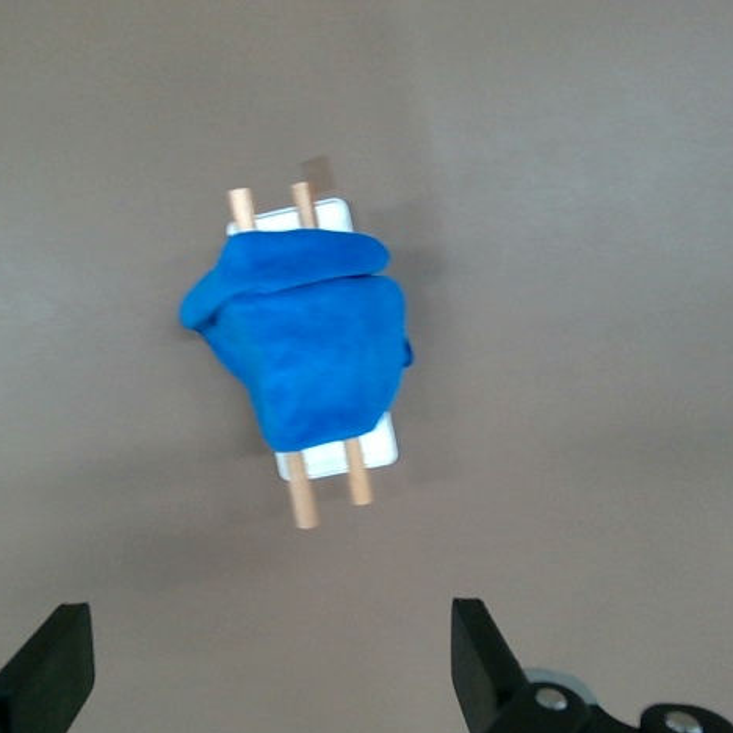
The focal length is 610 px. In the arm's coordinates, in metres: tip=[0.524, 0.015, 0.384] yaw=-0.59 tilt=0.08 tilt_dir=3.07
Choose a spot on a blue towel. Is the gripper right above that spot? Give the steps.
Blue towel: at (318, 345)
Going straight down, the gripper lands at: (326, 422)
Gap right in the image ≈ -0.005 m
Gap up in the image ≈ 0.054 m
Image right, in the arm's axes = (cos(yaw), sin(yaw)) = (cos(-0.59), sin(-0.59)) = (0.831, -0.556)
Image up, in the arm's axes = (-sin(yaw), cos(yaw)) = (0.556, 0.831)
Move = gap right · image right + gap up · image up = -0.005 · (0.831, -0.556) + 0.054 · (0.556, 0.831) = (0.026, 0.048) m
Target = tip + move = (0.524, 0.015) + (0.026, 0.048) = (0.550, 0.063) m
Length of the move = √(0.026² + 0.048²) = 0.055 m
Lined up (within 0.02 m)? 0.055 ≥ 0.02, so no
